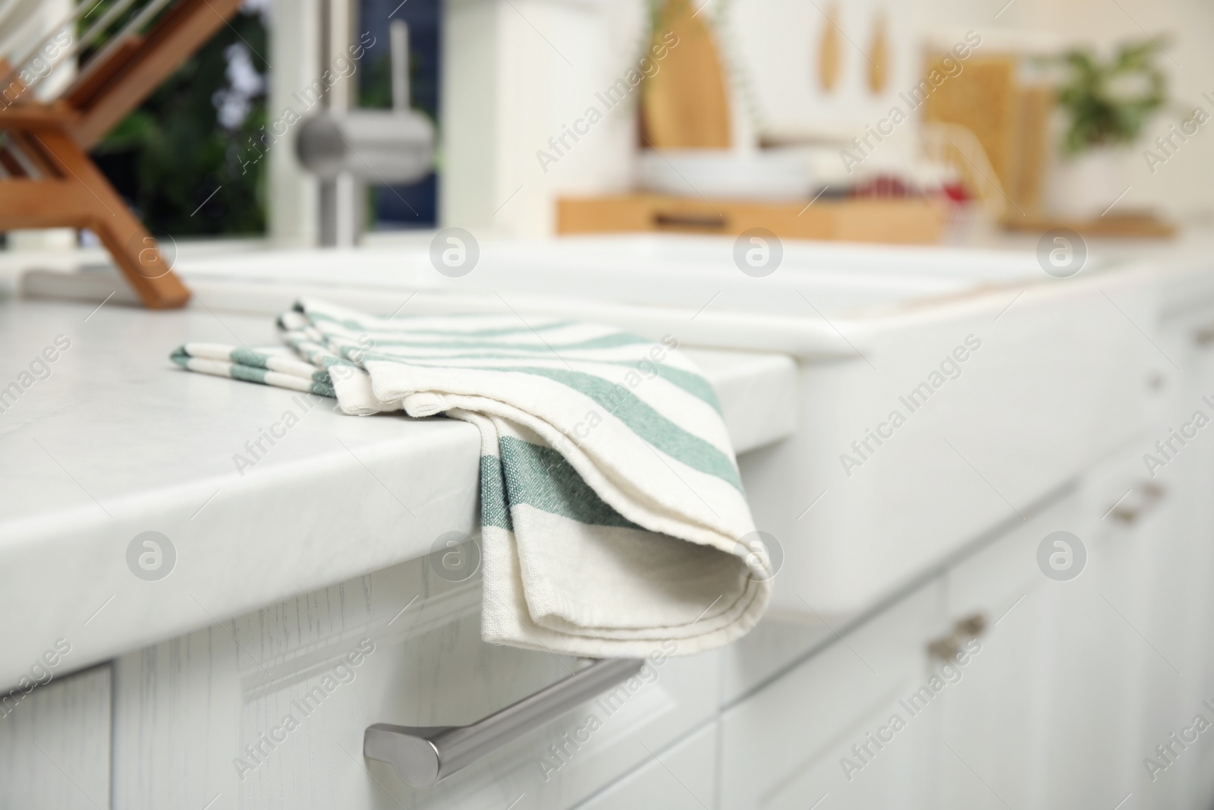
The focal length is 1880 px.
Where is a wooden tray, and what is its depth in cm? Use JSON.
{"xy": [756, 216], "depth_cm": 173.6}
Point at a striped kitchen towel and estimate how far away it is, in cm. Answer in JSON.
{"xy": [556, 470], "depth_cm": 85.7}
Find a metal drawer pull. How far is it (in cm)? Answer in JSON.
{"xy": [489, 731], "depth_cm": 88.6}
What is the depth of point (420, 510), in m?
0.834
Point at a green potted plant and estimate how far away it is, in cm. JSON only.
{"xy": [1102, 123], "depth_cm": 265.6}
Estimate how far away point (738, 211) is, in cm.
174.3
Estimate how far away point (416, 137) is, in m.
1.462
